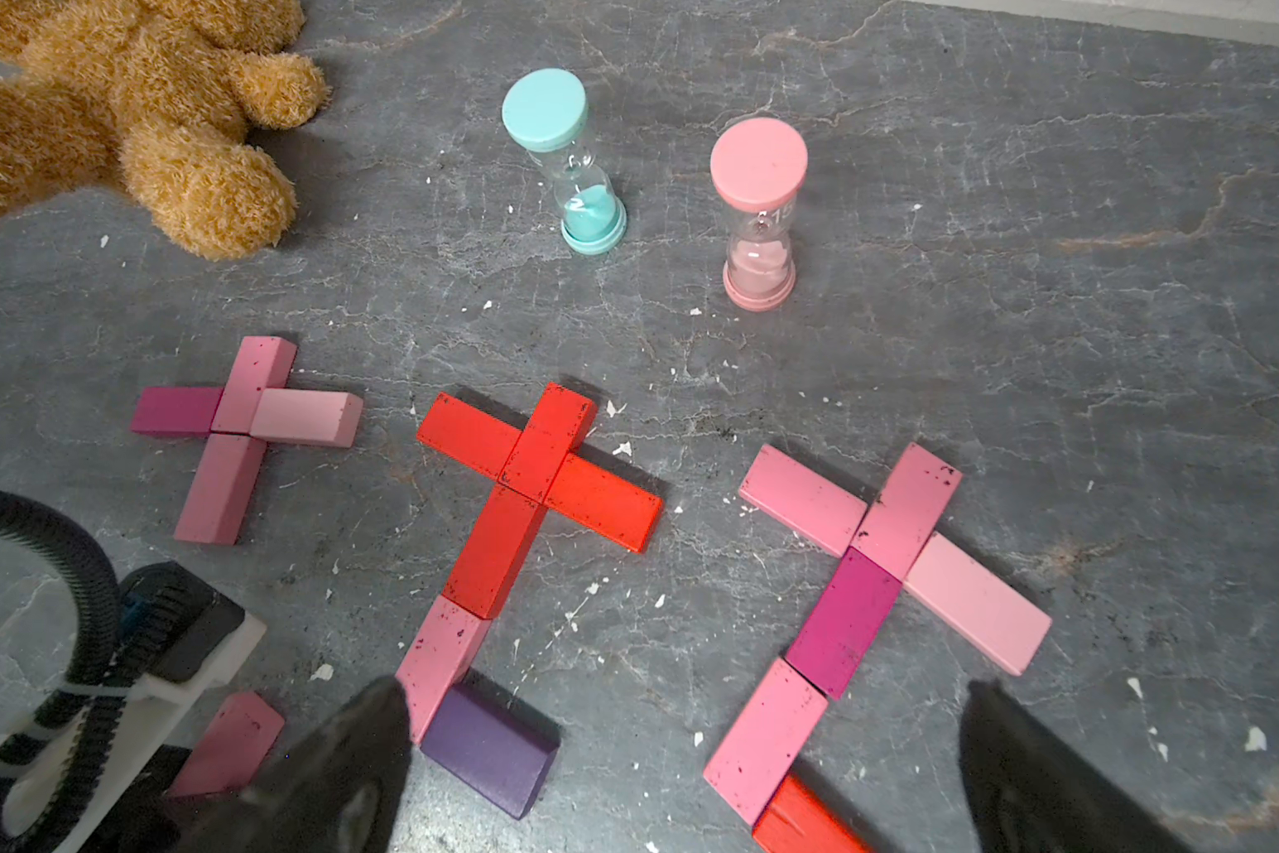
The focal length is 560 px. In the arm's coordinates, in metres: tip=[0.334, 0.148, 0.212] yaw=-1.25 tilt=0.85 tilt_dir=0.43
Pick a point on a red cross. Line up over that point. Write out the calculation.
Red cross: at (542, 460)
Spot straight below the gripper: (740, 656)
Gap right in the image ≈ -0.107 m
Gap up in the image ≈ 0.091 m
Image right, in the arm's axes = (cos(yaw), sin(yaw)) = (cos(-1.25), sin(-1.25)) = (0.315, -0.949)
Image up, in the arm's axes = (-sin(yaw), cos(yaw)) = (0.949, 0.315)
Move = gap right × image right + gap up × image up = -0.107 × (0.315, -0.949) + 0.091 × (0.949, 0.315) = (0.053, 0.130) m
Target = tip + move = (0.334, 0.148) + (0.053, 0.130) = (0.387, 0.278) m
Distance to move = √(0.053² + 0.130²) = 0.140 m
Lined up before the move (within 0.02 m)? 0.140 ≥ 0.02, so no
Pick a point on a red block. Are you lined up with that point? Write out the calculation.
Red block: at (820, 839)
Spot straight below the gripper: (740, 656)
Gap right in the image ≈ 0.034 m
Gap up in the image ≈ -0.067 m
Image right, in the arm's axes = (cos(yaw), sin(yaw)) = (cos(-1.25), sin(-1.25)) = (0.315, -0.949)
Image up, in the arm's axes = (-sin(yaw), cos(yaw)) = (0.949, 0.315)
Move = gap right × image right + gap up × image up = 0.034 × (0.315, -0.949) + (-0.067) × (0.949, 0.315) = (-0.053, -0.053) m
Target = tip + move = (0.334, 0.148) + (-0.053, -0.053) = (0.281, 0.095) m
Distance to move = √((-0.053)² + (-0.053)²) = 0.075 m
Lined up (within 0.02 m)? 0.075 ≥ 0.02, so no
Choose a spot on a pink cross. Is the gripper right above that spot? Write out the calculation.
Pink cross: at (245, 432)
Spot straight below the gripper: (740, 656)
Gap right in the image ≈ -0.299 m
Gap up in the image ≈ 0.112 m
Image right, in the arm's axes = (cos(yaw), sin(yaw)) = (cos(-1.25), sin(-1.25)) = (0.315, -0.949)
Image up, in the arm's axes = (-sin(yaw), cos(yaw)) = (0.949, 0.315)
Move = gap right × image right + gap up × image up = -0.299 × (0.315, -0.949) + 0.112 × (0.949, 0.315) = (0.012, 0.319) m
Target = tip + move = (0.334, 0.148) + (0.012, 0.319) = (0.346, 0.467) m
Distance to move = √(0.012² + 0.319²) = 0.319 m
Lined up (within 0.02 m)? 0.319 ≥ 0.02, so no
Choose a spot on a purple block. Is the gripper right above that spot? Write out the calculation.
Purple block: at (492, 745)
Spot straight below the gripper: (740, 656)
Gap right in the image ≈ -0.119 m
Gap up in the image ≈ -0.038 m
Image right, in the arm's axes = (cos(yaw), sin(yaw)) = (cos(-1.25), sin(-1.25)) = (0.315, -0.949)
Image up, in the arm's axes = (-sin(yaw), cos(yaw)) = (0.949, 0.315)
Move = gap right × image right + gap up × image up = -0.119 × (0.315, -0.949) + (-0.038) × (0.949, 0.315) = (-0.074, 0.101) m
Target = tip + move = (0.334, 0.148) + (-0.074, 0.101) = (0.260, 0.249) m
Distance to move = √((-0.074)² + 0.101²) = 0.125 m
Lined up (within 0.02 m)? 0.125 ≥ 0.02, so no
